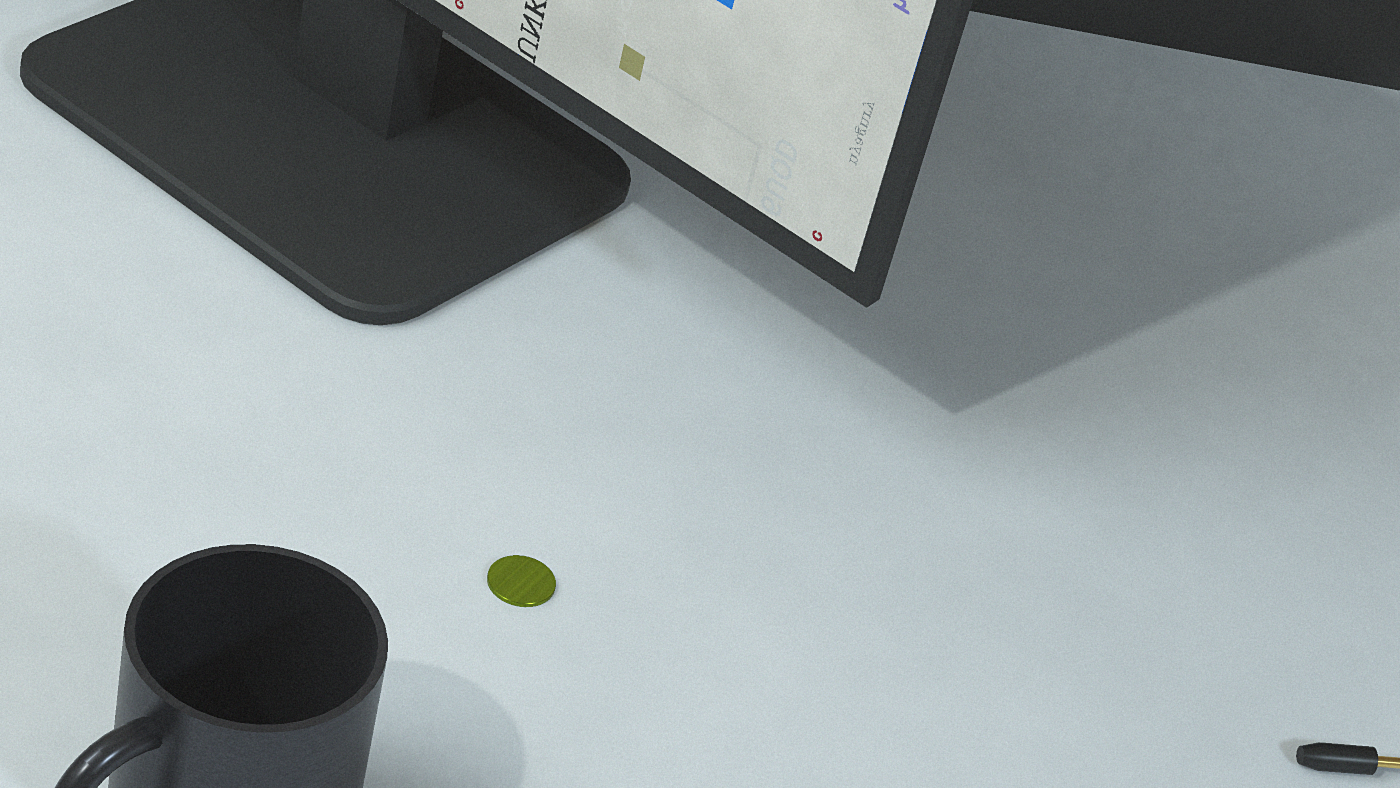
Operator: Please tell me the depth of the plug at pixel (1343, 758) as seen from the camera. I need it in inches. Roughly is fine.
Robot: 38
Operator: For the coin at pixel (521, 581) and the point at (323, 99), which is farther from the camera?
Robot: point at (323, 99)
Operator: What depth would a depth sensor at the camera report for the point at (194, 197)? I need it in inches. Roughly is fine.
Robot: 43
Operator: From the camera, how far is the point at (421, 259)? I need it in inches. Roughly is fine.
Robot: 43
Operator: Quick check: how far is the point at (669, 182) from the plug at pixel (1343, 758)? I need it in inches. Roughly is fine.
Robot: 15
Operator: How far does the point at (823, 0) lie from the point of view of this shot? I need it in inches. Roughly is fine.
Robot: 37
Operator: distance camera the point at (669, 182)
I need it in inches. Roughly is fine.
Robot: 46
